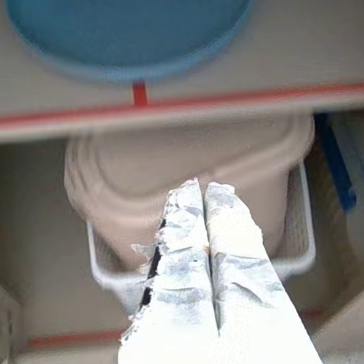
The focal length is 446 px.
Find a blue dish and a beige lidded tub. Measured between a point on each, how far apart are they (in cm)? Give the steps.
Blue dish: pixel (130, 21), depth: about 36.5 cm
Beige lidded tub: pixel (137, 179), depth: about 41.8 cm
Offset across the image: about 12.6 cm
Depth offset = 41.8 - 36.5 = 5.3 cm
Straight-line distance = sqrt(offset across the image^2 + depth offset^2) = sqrt(12.6^2 + 5.3^2) = 13.7 cm
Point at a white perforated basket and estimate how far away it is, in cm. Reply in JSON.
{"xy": [302, 240], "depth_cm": 51.4}
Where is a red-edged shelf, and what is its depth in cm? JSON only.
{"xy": [342, 55], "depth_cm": 35.2}
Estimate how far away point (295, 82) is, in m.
0.341
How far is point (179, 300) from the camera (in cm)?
8.0
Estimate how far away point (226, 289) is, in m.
0.082
